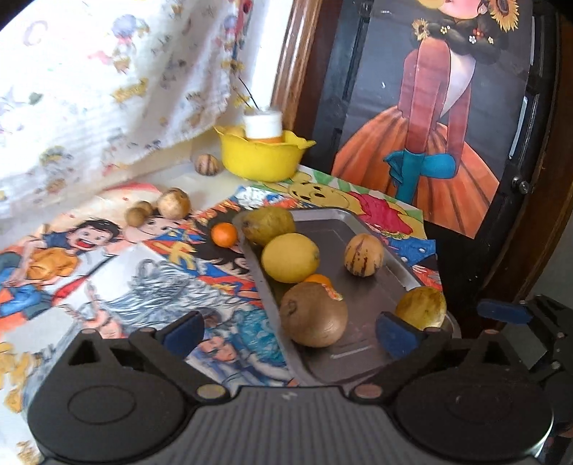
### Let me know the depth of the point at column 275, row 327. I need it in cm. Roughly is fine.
22

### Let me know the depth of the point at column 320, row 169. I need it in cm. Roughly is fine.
92

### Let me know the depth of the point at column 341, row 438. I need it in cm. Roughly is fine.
4

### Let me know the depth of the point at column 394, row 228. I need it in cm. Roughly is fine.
51

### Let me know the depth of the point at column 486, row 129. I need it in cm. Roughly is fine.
67

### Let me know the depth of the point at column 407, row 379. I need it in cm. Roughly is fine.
6

